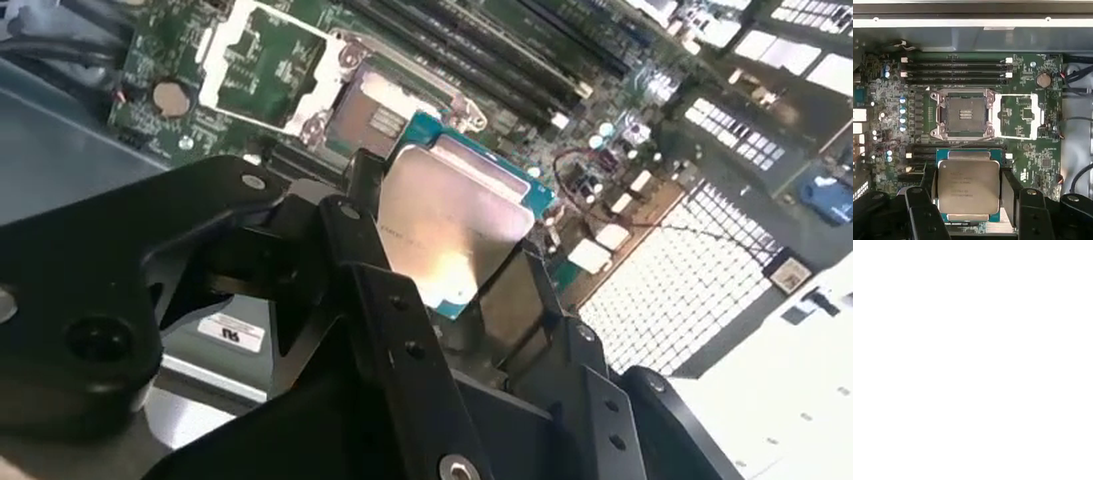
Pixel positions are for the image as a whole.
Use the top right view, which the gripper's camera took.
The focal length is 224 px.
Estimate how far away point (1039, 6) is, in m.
0.176
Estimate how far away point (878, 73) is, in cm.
33.0
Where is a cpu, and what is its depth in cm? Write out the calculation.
Pixel: (969, 185)
Edge pixels: (966, 149), (966, 220)
Span in pixels = 220 − 149 = 71 px
Physical span ≈ 5.0 cm
Distance from the camera = focal length × physical span ÷ span in pixels = 224 × 5.0 ÷ 71 = 15.8 cm
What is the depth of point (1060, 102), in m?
0.330
